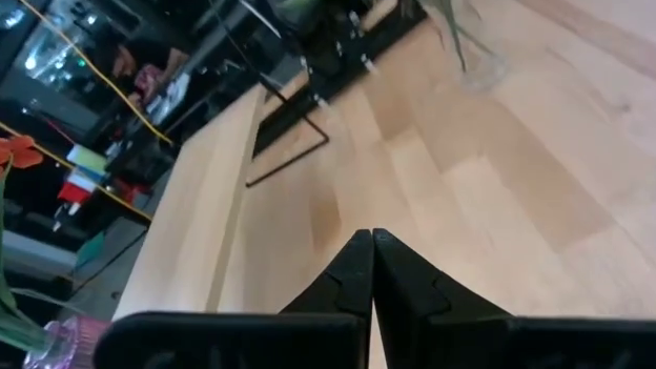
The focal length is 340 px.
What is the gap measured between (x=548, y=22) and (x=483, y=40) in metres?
0.070

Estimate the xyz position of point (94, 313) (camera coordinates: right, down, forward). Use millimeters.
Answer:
(-2242, 1239, 3219)

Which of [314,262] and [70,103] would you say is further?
[70,103]

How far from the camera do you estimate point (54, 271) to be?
3952mm

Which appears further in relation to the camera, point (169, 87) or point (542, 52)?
point (169, 87)

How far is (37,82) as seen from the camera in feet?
10.335

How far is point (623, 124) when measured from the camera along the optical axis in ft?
0.931

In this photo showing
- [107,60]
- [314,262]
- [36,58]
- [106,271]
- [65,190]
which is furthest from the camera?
[106,271]

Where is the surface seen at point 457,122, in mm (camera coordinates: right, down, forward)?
(155, -74, 406)

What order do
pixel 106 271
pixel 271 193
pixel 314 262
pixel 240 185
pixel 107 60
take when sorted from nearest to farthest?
pixel 240 185 < pixel 314 262 < pixel 271 193 < pixel 107 60 < pixel 106 271

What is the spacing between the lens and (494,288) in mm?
283

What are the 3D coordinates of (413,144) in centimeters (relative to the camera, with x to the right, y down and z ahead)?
(10.9, -5.1, 43.5)

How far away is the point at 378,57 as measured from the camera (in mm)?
601

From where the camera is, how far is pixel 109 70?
247.2cm

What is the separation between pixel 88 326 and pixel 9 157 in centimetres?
18.3

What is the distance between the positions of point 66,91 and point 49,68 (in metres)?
0.223

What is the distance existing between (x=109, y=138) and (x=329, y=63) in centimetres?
242.5

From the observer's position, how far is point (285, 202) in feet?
1.827

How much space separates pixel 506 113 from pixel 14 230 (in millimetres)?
5236

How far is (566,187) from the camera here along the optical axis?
0.288 m

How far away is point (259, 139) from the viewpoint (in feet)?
2.321

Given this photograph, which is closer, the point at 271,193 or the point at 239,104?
the point at 239,104

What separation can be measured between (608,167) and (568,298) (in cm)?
11.4
